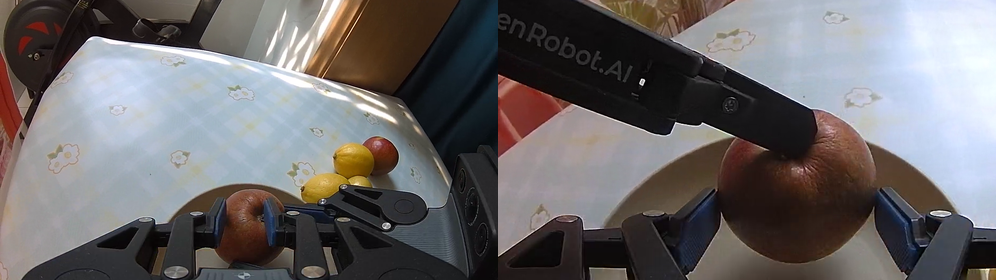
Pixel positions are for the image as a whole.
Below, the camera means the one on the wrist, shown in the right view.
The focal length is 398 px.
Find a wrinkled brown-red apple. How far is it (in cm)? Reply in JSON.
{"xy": [800, 207], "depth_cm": 11.3}
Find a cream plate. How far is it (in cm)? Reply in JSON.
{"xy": [646, 193], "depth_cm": 21.4}
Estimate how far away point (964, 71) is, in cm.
28.9
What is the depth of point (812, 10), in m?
0.391
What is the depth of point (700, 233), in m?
0.107
